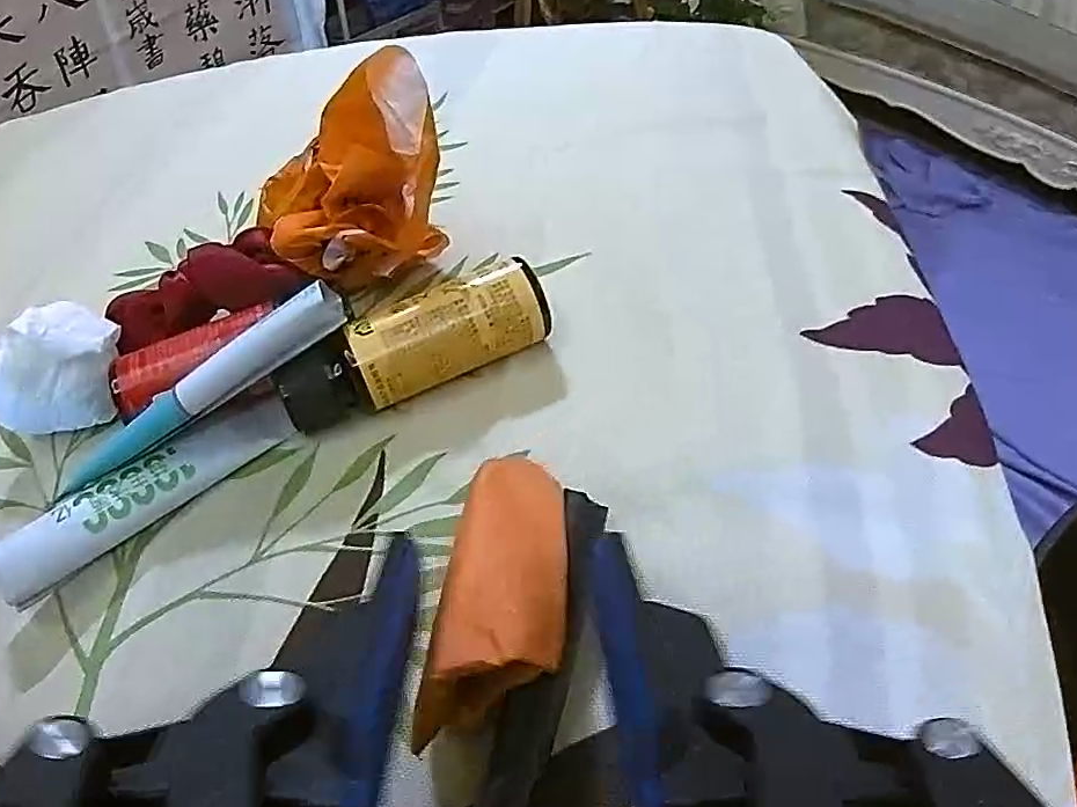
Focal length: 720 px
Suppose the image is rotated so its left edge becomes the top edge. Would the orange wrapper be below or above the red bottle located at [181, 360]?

below

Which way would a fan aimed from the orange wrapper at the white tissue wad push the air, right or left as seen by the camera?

left

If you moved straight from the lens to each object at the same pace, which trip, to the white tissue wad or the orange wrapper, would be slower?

the white tissue wad

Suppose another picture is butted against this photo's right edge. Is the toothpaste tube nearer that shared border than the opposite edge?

no

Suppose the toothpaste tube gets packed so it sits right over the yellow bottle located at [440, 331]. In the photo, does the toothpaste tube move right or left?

right

